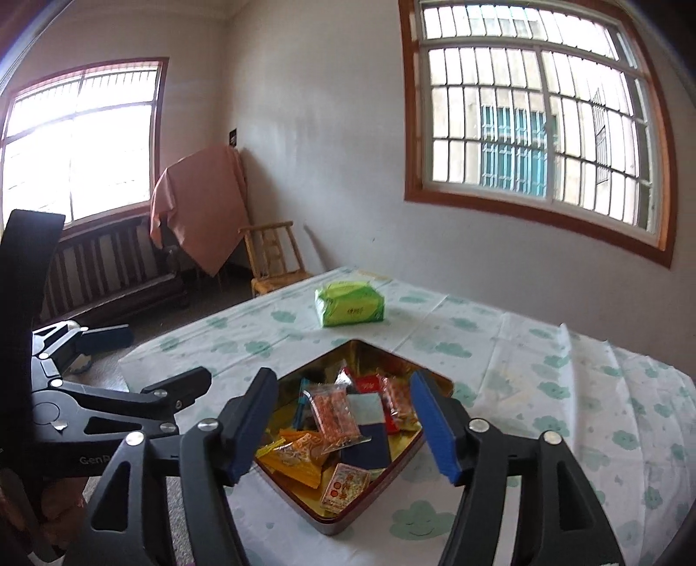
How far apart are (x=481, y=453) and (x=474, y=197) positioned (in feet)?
4.372

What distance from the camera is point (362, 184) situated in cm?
149.1

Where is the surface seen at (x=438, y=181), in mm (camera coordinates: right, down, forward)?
(556, -690, 1364)

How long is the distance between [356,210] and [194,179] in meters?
1.406

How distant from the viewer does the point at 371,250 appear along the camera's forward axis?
160.0cm

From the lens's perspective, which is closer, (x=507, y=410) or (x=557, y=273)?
(x=507, y=410)

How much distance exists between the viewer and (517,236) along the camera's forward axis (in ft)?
3.395

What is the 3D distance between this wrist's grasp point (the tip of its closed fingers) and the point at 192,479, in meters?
0.089

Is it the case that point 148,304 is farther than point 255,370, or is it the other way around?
point 148,304

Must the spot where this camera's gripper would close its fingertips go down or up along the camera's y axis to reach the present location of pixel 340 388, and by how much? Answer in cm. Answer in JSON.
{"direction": "down", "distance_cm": 6.8}

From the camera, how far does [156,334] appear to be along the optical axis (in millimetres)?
1614

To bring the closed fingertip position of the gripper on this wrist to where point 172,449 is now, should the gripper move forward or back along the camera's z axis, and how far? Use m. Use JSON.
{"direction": "back", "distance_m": 0.065}

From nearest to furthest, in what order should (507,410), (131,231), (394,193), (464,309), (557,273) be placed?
(507,410) < (464,309) < (557,273) < (394,193) < (131,231)

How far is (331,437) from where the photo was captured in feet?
0.830

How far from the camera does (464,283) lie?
127.9cm

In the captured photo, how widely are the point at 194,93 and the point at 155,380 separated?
3.149m

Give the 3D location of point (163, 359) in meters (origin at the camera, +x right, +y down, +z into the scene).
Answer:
(-0.336, 0.110, 0.413)

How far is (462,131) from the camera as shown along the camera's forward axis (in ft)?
3.928

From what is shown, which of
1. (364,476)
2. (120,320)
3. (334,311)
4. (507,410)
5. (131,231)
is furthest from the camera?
(131,231)

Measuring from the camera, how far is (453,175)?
1.336 meters

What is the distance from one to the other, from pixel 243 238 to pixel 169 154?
1.289 metres

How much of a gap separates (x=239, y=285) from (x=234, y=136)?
1523 mm

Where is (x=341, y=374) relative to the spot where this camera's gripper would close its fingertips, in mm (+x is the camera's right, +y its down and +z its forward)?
(-2, 62, 223)

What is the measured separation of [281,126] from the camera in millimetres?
1734

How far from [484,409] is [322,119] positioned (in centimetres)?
185.0

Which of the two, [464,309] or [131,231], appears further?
[131,231]

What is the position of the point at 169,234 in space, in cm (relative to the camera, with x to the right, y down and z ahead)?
(-154.1, -60.1, 197.1)
